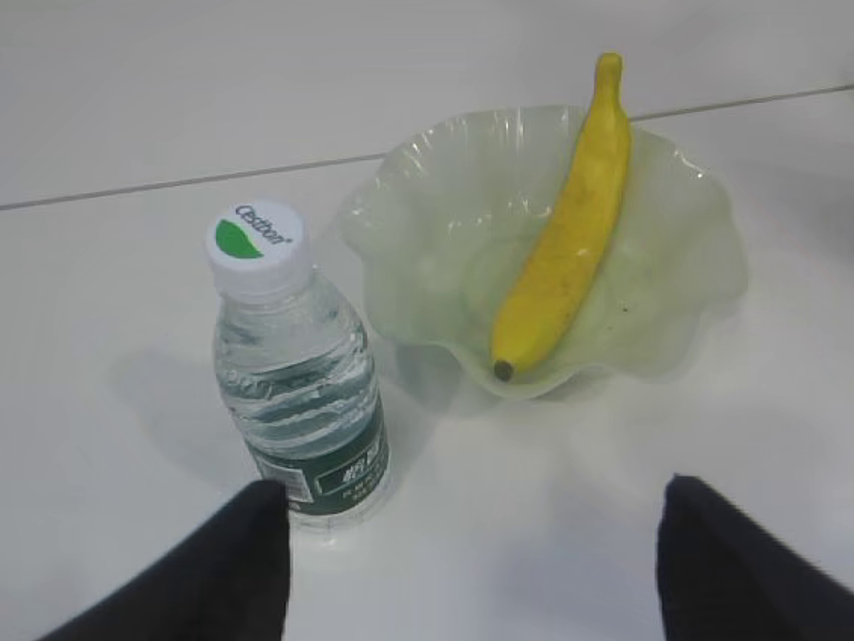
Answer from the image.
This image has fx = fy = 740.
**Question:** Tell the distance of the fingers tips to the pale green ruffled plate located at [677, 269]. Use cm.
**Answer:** Distance is 33.8cm.

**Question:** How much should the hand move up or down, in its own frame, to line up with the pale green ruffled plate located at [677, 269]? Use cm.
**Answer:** It's 4.6cm down in the gripper's frame.

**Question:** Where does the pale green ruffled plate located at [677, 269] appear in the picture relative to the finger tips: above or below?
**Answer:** In the picture, the pale green ruffled plate located at [677, 269] is above the finger tips.

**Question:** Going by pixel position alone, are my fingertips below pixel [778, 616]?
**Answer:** No.

